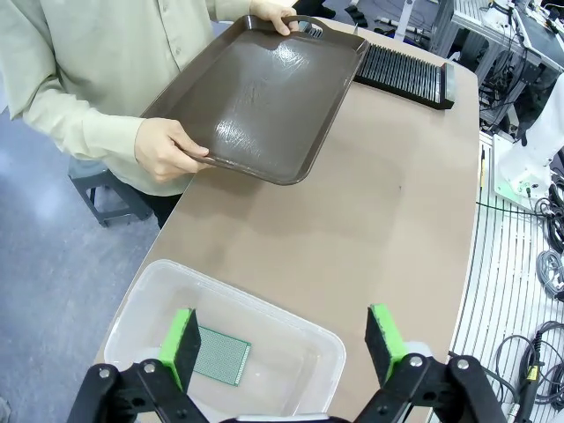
(1) Depth of the PCB at 220,354 from the viewer (centimeters)? Number only.
Solution: 49.3
(2) What depth would a depth sensor at the camera report for pixel 448,334 (centimeters)? Number only.
Solution: 51.0
(3) Of pixel 34,61 and pixel 206,311, which lies nearer to the camera?
Solution: pixel 34,61
(4) From where this photo was taken, how far away is pixel 276,210 (centimeters)? Number only.
Solution: 61.2
